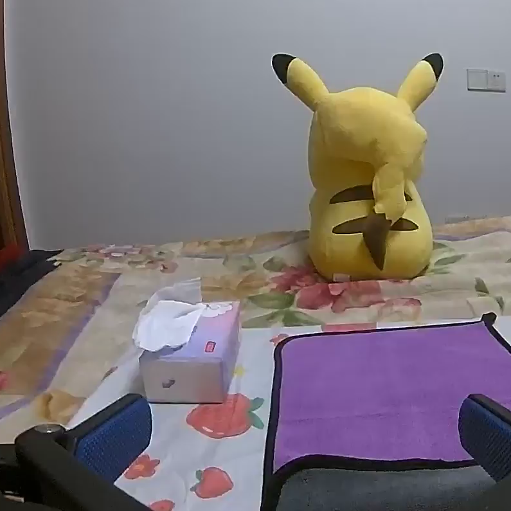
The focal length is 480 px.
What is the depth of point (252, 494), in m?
0.358
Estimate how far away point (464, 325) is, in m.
0.628
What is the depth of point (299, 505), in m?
0.315
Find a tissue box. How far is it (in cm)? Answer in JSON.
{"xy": [189, 351], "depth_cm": 47.7}
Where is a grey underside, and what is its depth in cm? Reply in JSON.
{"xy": [382, 492], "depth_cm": 32.6}
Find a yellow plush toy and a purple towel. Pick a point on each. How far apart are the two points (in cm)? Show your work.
Yellow plush toy: at (369, 177), depth ≈ 81.8 cm
Purple towel: at (382, 389), depth ≈ 49.5 cm
Gap across the image ≈ 30.1 cm
Depth gap = 81.8 - 49.5 = 32.3 cm
Total distance = √(gap across the image² + depth gap²) = √(30.1² + 32.3²) = 44.2 cm
